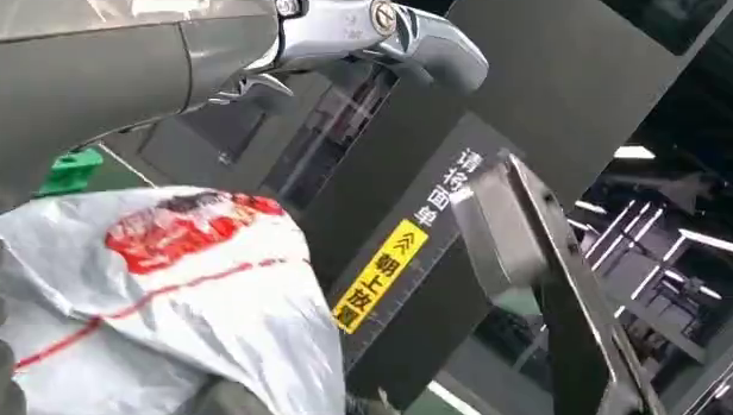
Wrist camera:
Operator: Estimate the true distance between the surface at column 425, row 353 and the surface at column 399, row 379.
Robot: 2.7 centimetres
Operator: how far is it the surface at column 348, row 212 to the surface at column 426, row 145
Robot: 6.9 centimetres
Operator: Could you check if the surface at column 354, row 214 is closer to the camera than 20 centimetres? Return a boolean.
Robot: false
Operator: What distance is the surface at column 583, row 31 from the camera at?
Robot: 33.0 centimetres
